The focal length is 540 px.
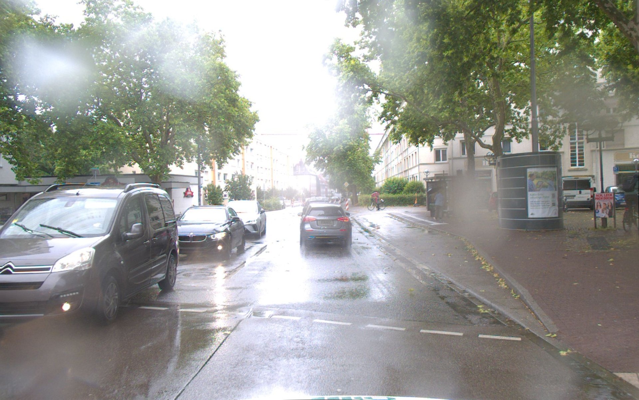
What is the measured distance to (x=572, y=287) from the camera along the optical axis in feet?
26.9

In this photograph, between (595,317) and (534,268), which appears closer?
(595,317)

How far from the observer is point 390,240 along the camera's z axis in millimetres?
20124

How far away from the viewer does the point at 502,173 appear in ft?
68.1

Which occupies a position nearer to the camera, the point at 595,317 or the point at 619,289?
the point at 595,317

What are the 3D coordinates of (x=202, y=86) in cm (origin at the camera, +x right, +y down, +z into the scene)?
(-1006, -866, 4419)

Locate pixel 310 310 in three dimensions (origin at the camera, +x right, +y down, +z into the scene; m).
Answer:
(-0.20, 1.49, 7.40)

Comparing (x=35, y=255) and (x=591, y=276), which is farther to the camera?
(x=591, y=276)

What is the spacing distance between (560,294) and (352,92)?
20993 mm

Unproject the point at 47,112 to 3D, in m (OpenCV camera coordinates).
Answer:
(-22.47, -6.51, 43.49)

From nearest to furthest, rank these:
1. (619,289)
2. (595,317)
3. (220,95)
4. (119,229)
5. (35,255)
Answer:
(35,255) → (595,317) → (119,229) → (619,289) → (220,95)

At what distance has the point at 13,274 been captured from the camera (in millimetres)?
5693

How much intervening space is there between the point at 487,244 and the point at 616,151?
4165 cm

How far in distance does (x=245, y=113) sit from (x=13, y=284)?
39.4 meters

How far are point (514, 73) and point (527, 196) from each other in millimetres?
10360

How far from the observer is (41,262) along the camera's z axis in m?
5.86

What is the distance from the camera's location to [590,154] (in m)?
51.7

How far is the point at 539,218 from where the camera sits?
1931 cm

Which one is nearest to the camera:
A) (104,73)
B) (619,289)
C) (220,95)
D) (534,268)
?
(619,289)

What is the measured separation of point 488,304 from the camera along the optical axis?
7.99m

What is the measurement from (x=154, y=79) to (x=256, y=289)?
37.7 m

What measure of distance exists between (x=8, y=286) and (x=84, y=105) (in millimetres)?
50797

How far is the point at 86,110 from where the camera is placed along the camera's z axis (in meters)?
53.5
